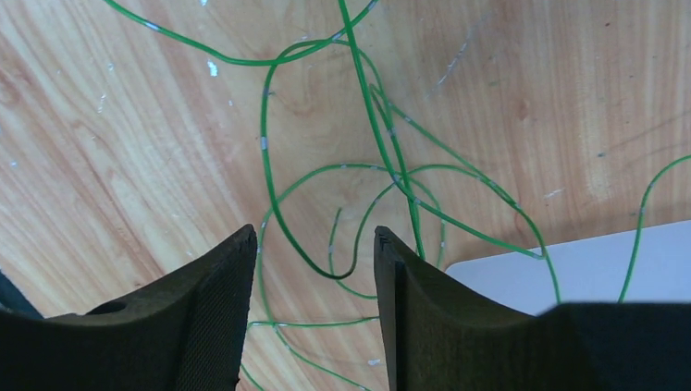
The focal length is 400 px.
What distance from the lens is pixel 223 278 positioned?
0.327ft

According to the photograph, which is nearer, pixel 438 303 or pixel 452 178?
pixel 438 303

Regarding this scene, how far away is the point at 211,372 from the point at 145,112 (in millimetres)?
121

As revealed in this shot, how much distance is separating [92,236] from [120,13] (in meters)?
0.104

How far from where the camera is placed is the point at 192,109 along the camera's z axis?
0.168 meters

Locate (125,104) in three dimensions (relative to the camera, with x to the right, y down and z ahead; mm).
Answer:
(-93, -38, 163)

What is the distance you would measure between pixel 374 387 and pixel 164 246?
0.157 m

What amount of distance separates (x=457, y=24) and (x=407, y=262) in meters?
0.113

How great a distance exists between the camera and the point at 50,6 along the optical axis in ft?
0.473

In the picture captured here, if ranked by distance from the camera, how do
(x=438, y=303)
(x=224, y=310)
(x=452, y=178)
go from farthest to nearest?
(x=452, y=178) → (x=224, y=310) → (x=438, y=303)

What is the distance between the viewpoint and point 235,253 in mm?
113

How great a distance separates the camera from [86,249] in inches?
7.43

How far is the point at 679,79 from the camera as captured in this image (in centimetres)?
19.2

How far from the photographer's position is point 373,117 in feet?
0.591

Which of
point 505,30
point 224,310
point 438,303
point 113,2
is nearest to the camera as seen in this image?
point 438,303

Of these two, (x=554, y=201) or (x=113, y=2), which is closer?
(x=113, y=2)

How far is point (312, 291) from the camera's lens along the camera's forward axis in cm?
21.7

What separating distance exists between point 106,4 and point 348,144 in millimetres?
112

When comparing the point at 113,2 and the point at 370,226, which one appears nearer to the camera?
the point at 113,2

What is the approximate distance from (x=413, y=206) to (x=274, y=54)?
0.099 m

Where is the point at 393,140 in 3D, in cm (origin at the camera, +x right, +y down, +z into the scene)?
(2.2, -2.6, 18.6)

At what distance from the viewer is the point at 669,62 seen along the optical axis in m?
0.187

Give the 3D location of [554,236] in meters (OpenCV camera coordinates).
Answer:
(0.115, 0.022, 0.222)
